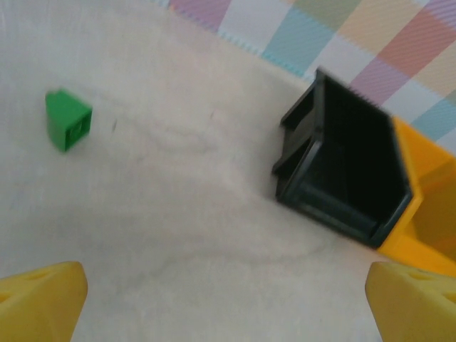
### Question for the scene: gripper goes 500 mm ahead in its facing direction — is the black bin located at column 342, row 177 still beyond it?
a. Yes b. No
b

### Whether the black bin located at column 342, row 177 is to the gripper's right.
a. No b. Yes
b

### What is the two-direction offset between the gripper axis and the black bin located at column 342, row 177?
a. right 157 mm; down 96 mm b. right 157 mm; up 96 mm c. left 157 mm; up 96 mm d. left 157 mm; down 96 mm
a

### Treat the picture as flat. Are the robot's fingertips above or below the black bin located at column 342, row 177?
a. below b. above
a

